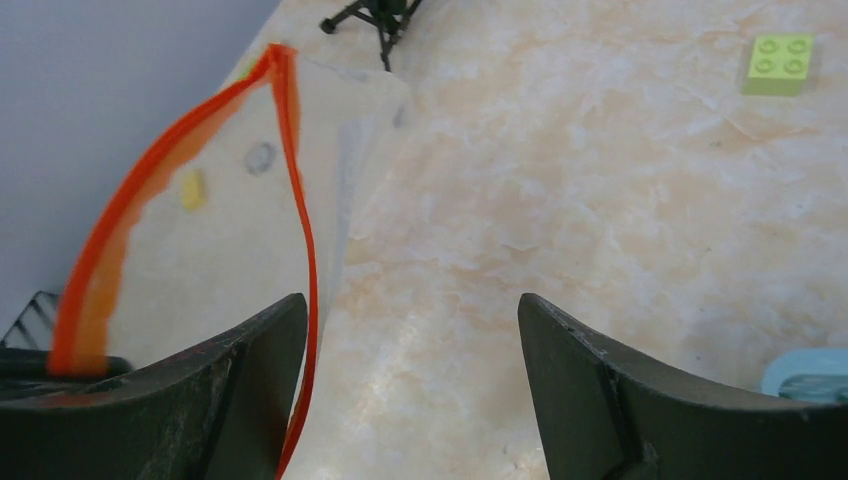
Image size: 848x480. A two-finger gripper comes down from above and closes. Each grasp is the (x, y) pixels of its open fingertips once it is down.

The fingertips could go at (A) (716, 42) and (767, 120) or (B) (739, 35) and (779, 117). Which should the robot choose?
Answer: B

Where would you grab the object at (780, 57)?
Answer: [[727, 69], [823, 72]]

